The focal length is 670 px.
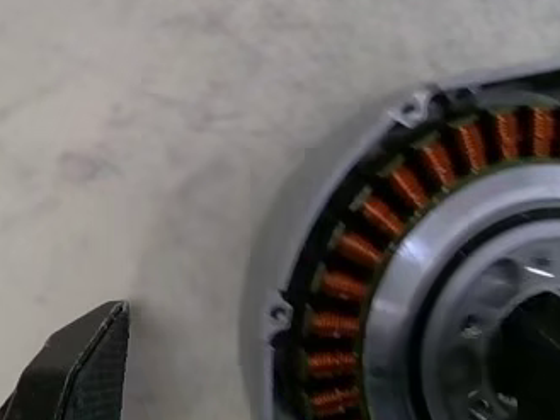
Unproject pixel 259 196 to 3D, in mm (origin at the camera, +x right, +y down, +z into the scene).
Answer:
(-3, -2, 110)

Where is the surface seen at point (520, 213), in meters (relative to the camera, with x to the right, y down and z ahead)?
(0.033, 0.001, 0.096)

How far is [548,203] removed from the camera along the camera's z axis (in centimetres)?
9.7

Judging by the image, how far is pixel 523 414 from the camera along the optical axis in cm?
9.2

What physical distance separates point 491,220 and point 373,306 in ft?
0.067

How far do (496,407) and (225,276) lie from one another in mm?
45

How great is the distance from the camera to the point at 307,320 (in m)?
0.096

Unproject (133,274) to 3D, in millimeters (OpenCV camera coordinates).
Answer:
(-23, 10, 105)

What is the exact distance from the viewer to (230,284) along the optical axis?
0.356 feet

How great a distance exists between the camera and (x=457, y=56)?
0.121 metres

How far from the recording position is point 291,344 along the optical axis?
0.097 meters

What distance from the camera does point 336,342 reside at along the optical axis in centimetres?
9.6

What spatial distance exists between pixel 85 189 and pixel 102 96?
0.049 ft

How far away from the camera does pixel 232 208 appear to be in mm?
109

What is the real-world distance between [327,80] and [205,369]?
52mm

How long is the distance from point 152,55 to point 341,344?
0.054 metres

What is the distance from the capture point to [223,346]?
0.355 ft
